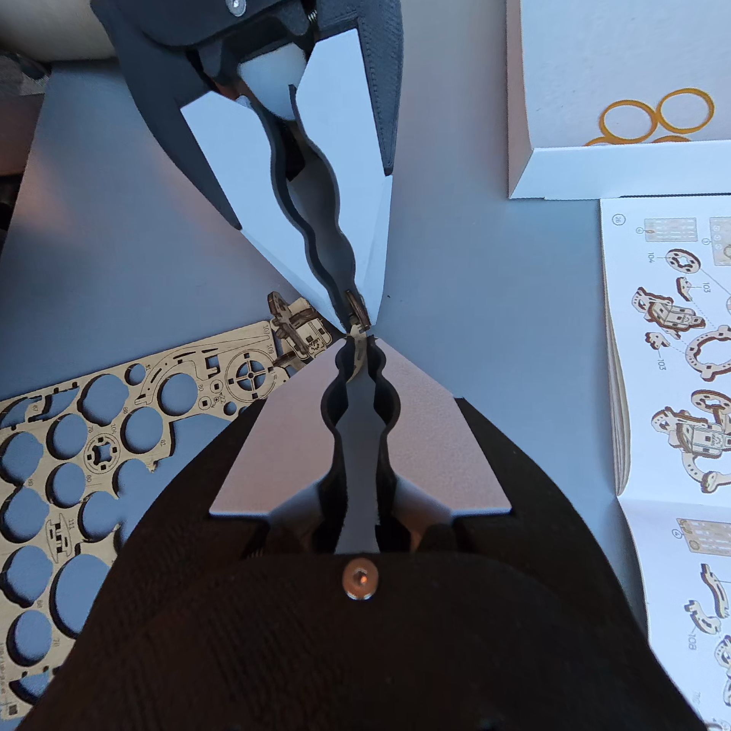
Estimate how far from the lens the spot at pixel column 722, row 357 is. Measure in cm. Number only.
14.2
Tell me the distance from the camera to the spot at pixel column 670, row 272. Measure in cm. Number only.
15.5
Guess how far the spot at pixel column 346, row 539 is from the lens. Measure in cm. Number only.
15.4
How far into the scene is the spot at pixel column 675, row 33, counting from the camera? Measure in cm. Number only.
17.6
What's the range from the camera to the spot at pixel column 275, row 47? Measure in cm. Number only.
10.9
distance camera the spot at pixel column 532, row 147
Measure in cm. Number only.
14.0
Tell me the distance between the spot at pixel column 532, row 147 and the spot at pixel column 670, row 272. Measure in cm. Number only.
9.5
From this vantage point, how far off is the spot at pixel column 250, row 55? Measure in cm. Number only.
10.9
